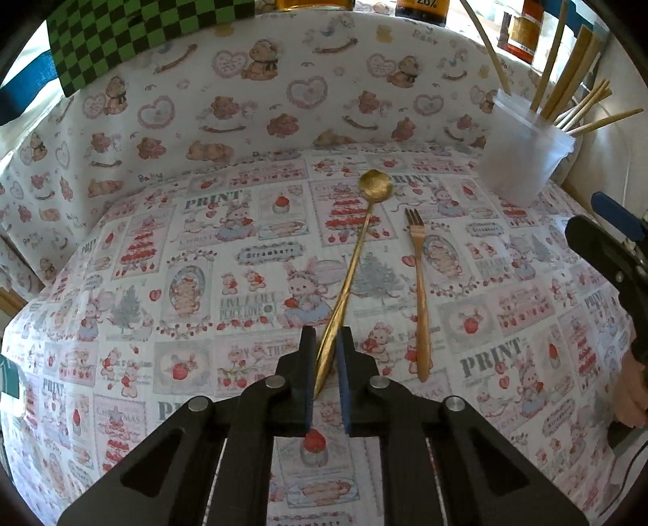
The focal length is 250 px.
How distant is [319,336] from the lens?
0.431ft

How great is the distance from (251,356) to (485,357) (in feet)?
0.45

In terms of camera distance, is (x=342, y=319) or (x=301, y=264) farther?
(x=301, y=264)

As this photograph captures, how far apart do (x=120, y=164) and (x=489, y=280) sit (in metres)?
0.34

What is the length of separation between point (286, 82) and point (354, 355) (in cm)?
20.8

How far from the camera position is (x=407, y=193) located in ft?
0.64

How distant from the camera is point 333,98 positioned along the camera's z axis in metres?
0.19

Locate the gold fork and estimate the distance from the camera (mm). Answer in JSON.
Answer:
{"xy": [419, 291], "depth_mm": 144}

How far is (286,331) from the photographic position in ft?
0.43

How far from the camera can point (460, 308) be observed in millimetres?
139

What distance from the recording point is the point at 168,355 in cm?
12.2

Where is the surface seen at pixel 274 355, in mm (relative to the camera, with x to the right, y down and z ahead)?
(-25, 45, 125)

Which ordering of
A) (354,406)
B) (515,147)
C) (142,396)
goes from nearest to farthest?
(354,406) < (142,396) < (515,147)

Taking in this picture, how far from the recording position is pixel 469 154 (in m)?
0.25

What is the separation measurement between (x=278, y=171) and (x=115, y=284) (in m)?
0.17

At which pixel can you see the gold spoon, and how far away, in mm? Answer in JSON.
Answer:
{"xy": [357, 251], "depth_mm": 162}

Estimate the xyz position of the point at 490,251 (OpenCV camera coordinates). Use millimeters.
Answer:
(133, -15, 164)

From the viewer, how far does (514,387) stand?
0.11m

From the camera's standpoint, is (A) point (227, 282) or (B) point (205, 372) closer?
(B) point (205, 372)
